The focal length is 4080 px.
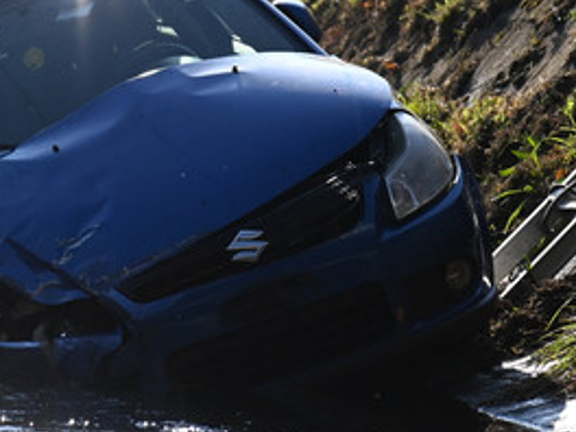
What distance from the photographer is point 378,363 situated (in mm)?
13251

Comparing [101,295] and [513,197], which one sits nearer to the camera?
[101,295]

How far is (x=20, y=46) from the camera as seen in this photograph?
626 inches

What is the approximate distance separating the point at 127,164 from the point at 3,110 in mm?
1762

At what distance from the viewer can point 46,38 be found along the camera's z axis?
52.5 ft

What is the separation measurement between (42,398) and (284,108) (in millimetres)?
1376

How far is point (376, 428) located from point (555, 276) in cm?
255

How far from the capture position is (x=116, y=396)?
13188 mm

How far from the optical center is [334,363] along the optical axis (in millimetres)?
13160

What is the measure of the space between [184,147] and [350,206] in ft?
2.37

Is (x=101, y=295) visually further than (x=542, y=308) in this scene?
No

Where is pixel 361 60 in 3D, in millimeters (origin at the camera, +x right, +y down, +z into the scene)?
(421, -899, 23521)

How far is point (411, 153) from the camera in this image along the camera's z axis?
13.9 metres

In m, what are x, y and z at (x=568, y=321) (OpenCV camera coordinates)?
(1.01, 0.38, 14.82)

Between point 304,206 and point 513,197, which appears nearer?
point 304,206

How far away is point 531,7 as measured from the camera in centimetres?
2079

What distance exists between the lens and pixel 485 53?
20.8m

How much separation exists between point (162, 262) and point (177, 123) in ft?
3.93

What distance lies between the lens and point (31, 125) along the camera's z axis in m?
15.0

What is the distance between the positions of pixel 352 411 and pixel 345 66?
199 cm

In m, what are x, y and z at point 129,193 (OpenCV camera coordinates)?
(-0.52, -0.07, 13.31)
